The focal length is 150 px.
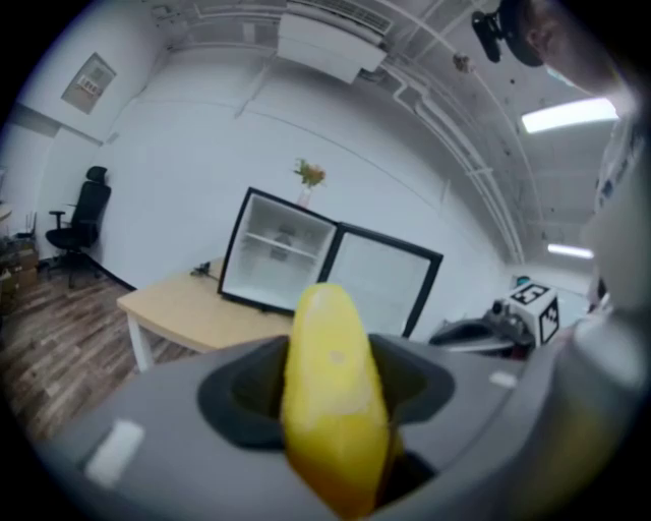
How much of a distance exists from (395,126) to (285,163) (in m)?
1.38

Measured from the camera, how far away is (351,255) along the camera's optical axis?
58.1 cm

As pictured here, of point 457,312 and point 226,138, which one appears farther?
point 457,312

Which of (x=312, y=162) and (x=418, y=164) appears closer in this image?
(x=312, y=162)

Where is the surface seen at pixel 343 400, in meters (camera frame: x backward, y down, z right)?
(-0.077, 0.088, 0.010)

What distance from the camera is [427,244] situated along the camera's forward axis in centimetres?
164.6

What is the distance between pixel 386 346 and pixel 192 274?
3.001 ft

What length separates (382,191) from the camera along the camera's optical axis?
55.59 inches

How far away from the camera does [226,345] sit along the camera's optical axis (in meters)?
0.37

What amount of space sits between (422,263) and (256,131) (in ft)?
5.38

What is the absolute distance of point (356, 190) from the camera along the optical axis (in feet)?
4.41

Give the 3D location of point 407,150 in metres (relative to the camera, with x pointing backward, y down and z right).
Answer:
(-1.438, -1.296, 0.933)

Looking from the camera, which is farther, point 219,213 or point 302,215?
point 219,213

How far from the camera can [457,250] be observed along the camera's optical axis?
6.039 feet

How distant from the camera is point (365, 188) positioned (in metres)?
1.36

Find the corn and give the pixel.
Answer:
[333,398]

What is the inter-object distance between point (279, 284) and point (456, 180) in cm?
267.8

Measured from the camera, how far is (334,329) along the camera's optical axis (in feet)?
0.35
